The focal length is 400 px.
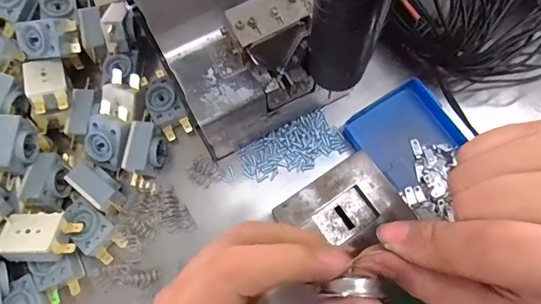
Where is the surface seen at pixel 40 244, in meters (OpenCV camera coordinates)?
(-0.145, 0.058, 0.250)

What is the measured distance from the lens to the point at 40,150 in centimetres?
29.6

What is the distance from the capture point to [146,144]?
0.958 feet

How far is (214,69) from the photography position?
245 millimetres

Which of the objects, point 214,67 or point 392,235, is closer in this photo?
point 392,235

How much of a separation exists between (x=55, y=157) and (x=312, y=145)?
0.191m

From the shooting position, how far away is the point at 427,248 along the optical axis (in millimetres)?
141

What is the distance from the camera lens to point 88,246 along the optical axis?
10.86 inches

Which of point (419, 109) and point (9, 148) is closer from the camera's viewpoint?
point (9, 148)

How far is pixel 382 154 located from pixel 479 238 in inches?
7.13

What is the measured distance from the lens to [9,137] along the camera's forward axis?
26.8 cm

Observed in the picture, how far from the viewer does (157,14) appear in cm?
22.3

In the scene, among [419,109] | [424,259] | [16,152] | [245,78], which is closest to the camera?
[424,259]

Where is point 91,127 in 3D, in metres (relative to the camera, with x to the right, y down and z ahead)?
(-0.130, -0.018, 0.288)

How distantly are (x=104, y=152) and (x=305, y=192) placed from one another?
14.9 cm

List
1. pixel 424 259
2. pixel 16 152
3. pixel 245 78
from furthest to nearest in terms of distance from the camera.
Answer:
pixel 16 152 → pixel 245 78 → pixel 424 259

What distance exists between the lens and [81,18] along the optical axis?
1.050 feet

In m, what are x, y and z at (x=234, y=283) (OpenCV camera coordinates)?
(-0.013, 0.048, 0.144)

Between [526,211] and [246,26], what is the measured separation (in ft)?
0.539

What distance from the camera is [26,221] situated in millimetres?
261

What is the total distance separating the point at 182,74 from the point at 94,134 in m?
0.091

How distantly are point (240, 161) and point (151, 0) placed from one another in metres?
0.139
